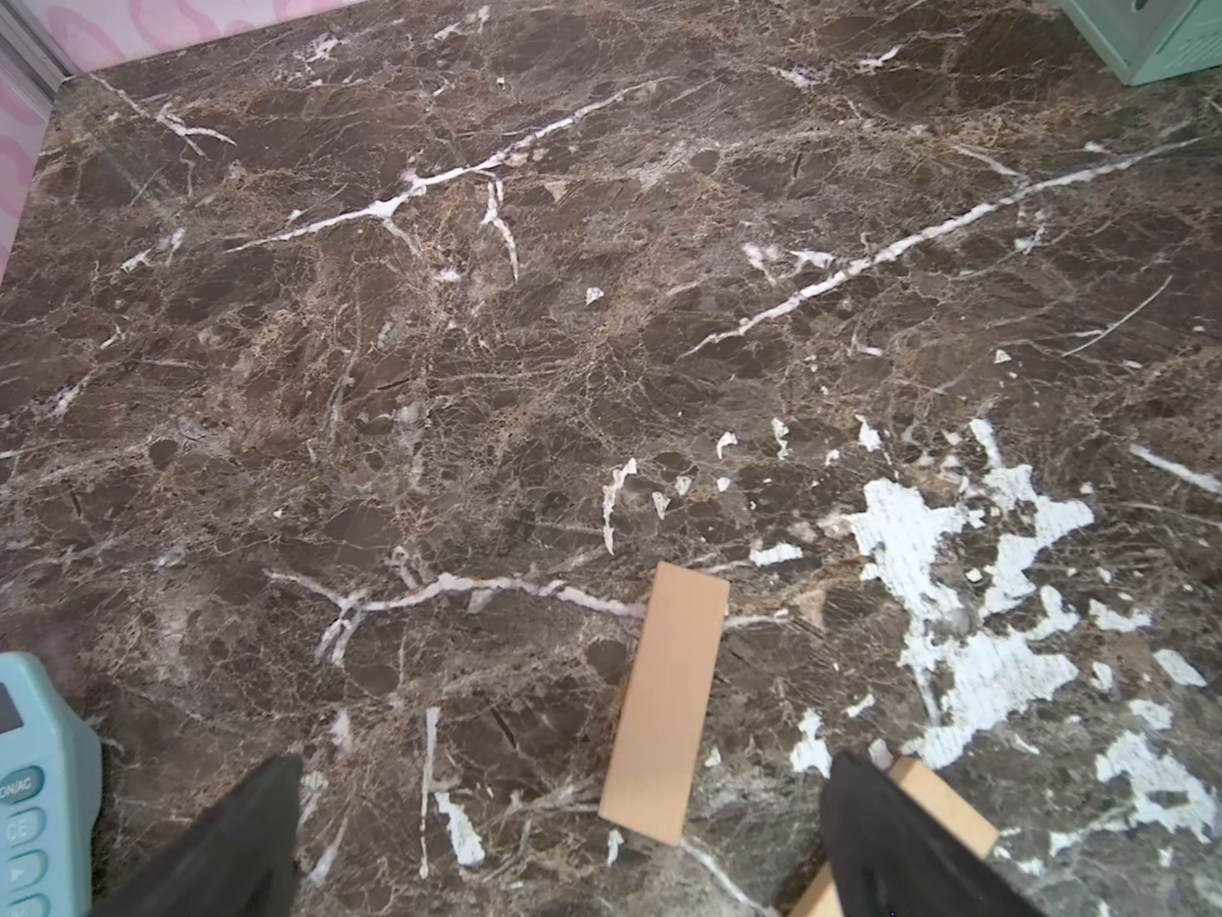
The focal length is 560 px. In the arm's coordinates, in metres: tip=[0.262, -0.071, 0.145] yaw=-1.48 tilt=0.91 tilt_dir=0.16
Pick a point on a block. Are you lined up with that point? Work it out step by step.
Block: pixel (653, 746)
Going straight down, the gripper lands at: (589, 765)
Gap right in the picture ≈ 0.024 m
Gap up in the picture ≈ 0.007 m
Picture right, in the arm's axes = (cos(yaw), sin(yaw)) = (cos(-1.48), sin(-1.48)) = (0.091, -0.996)
Picture up, in the arm's axes = (-sin(yaw), cos(yaw)) = (0.996, 0.091)
Move = gap right × picture right + gap up × picture up = 0.024 × (0.091, -0.996) + 0.007 × (0.996, 0.091) = (0.009, -0.023) m
Goal = tip + move = (0.262, -0.071) + (0.009, -0.023) = (0.271, -0.094) m
Length of the move = √(0.009² + (-0.023)²) = 0.025 m
Lined up (within 0.02 m)? 0.025 ≥ 0.02, so no
